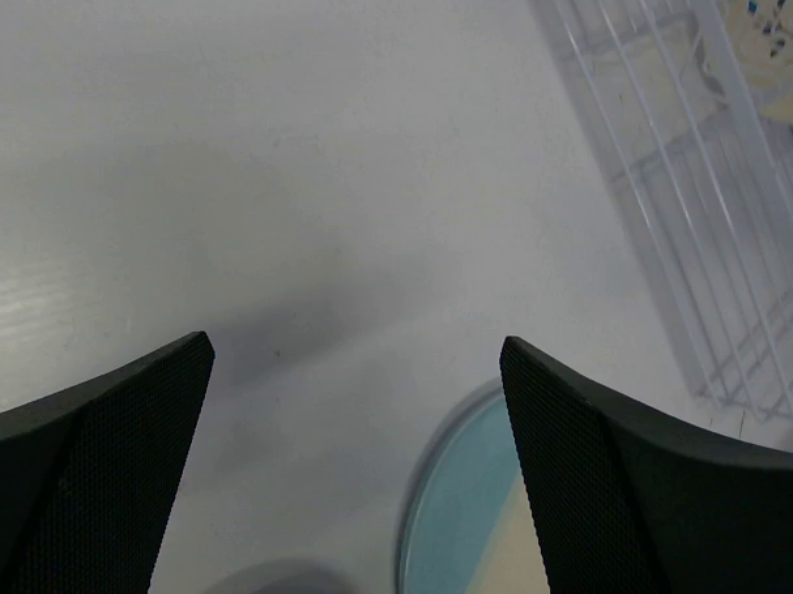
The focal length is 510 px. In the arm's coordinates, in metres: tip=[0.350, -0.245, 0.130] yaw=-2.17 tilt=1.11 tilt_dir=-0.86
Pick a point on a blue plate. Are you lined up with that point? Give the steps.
Blue plate: at (480, 522)
Going straight down, the gripper lands at: (252, 353)
Offset right in the image ~ 0.143 m
Offset up in the image ~ -0.097 m
Image right, in the arm's axes = (cos(yaw), sin(yaw)) = (cos(-2.17), sin(-2.17)) = (-0.564, -0.826)
Image up, in the arm's axes = (-sin(yaw), cos(yaw)) = (0.826, -0.564)
Move = offset right * image right + offset up * image up = 0.143 * (-0.564, -0.826) + (-0.097) * (0.826, -0.564) = (-0.161, -0.063) m
Target = tip + move = (0.350, -0.245) + (-0.161, -0.063) = (0.189, -0.308) m
Distance to move = sqrt((-0.161)**2 + (-0.063)**2) = 0.173 m
Lined up (within 0.02 m)? 0.173 >= 0.02, so no
